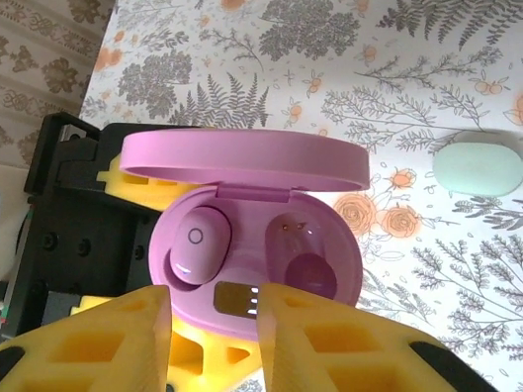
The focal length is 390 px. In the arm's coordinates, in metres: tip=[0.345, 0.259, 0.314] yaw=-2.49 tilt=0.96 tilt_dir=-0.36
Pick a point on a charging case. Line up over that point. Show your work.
Charging case: pixel (291, 241)
Spot straight below the gripper: (240, 299)
Offset right in the image ≈ 0.015 m
Offset up in the image ≈ 0.014 m
Image right, in the arm's axes = (cos(yaw), sin(yaw)) = (cos(-2.49), sin(-2.49)) = (-0.795, -0.606)
Image up, in the arm's axes = (-sin(yaw), cos(yaw)) = (0.606, -0.795)
Move = offset right * image right + offset up * image up = 0.015 * (-0.795, -0.606) + 0.014 * (0.606, -0.795) = (-0.003, -0.020) m
Goal = tip + move = (0.345, 0.259) + (-0.003, -0.020) = (0.342, 0.239) m
Distance to move = sqrt((-0.003)^2 + (-0.020)^2) = 0.02022 m
Already lined up (within 0.02 m)? 0.02022 >= 0.02, so no
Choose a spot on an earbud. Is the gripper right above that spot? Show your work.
Earbud: pixel (201, 244)
Spot straight below the gripper: (240, 299)
Offset right in the image ≈ -0.007 m
Offset up in the image ≈ 0.014 m
Image right, in the arm's axes = (cos(yaw), sin(yaw)) = (cos(-2.49), sin(-2.49)) = (-0.795, -0.606)
Image up, in the arm's axes = (-sin(yaw), cos(yaw)) = (0.606, -0.795)
Move = offset right * image right + offset up * image up = -0.007 * (-0.795, -0.606) + 0.014 * (0.606, -0.795) = (0.014, -0.007) m
Goal = tip + move = (0.345, 0.259) + (0.014, -0.007) = (0.359, 0.252) m
Distance to move = sqrt(0.014^2 + (-0.007)^2) = 0.016 m
Lined up (within 0.02 m)? 0.016 < 0.02, so yes
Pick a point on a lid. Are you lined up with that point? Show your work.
Lid: pixel (262, 158)
Spot straight below the gripper: (240, 299)
Offset right in the image ≈ 0.023 m
Offset up in the image ≈ 0.027 m
Image right, in the arm's axes = (cos(yaw), sin(yaw)) = (cos(-2.49), sin(-2.49)) = (-0.795, -0.606)
Image up, in the arm's axes = (-sin(yaw), cos(yaw)) = (0.606, -0.795)
Move = offset right * image right + offset up * image up = 0.023 * (-0.795, -0.606) + 0.027 * (0.606, -0.795) = (-0.002, -0.035) m
Goal = tip + move = (0.345, 0.259) + (-0.002, -0.035) = (0.343, 0.224) m
Distance to move = sqrt((-0.002)^2 + (-0.035)^2) = 0.035 m
Lined up (within 0.02 m)? 0.035 >= 0.02, so no
